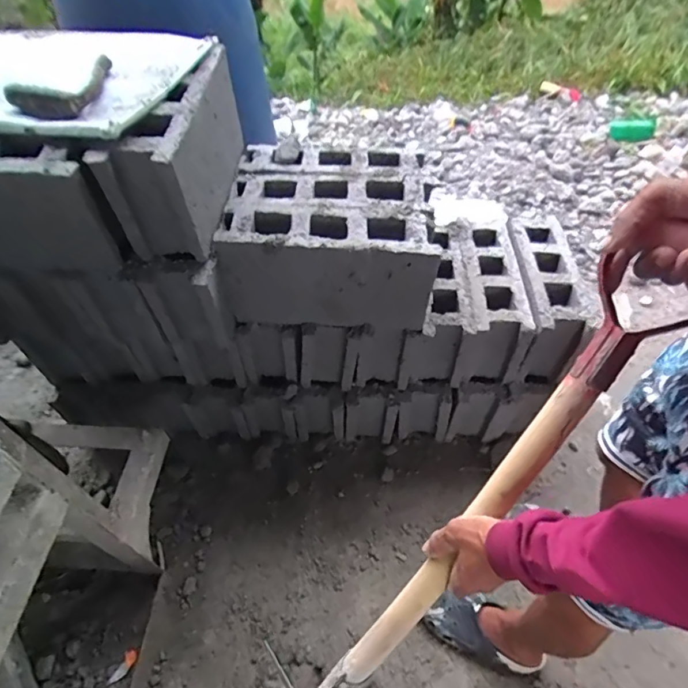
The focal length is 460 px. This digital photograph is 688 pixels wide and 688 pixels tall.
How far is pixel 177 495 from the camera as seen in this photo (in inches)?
46.48

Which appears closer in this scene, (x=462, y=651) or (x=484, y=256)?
(x=462, y=651)

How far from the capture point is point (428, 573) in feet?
1.75

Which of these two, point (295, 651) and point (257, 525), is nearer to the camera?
point (295, 651)

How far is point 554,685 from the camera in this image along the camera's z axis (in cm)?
90.5

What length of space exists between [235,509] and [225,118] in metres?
0.90

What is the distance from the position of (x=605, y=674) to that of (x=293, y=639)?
636 millimetres

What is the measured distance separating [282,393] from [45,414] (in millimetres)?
780

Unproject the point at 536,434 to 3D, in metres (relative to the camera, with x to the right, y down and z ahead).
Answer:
(0.195, 0.091, 0.466)

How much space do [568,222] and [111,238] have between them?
179.4 centimetres

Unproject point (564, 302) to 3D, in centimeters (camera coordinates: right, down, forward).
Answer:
(48.5, -9.2, 100.8)

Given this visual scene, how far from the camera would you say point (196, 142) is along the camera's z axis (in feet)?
2.42

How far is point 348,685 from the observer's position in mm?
582

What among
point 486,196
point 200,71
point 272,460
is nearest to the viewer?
point 200,71

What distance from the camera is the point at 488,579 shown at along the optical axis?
1.511 ft

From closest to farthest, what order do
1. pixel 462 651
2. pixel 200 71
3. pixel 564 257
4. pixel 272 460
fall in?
pixel 200 71 → pixel 462 651 → pixel 564 257 → pixel 272 460

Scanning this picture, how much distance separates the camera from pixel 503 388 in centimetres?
110.0

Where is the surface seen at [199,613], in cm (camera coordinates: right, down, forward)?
(-31.7, 59.2, 101.0)

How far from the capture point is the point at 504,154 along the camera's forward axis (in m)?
2.34

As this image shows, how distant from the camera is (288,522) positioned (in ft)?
3.71

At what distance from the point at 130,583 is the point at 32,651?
0.702ft

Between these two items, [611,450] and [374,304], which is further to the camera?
[374,304]

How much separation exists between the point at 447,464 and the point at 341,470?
0.916 feet
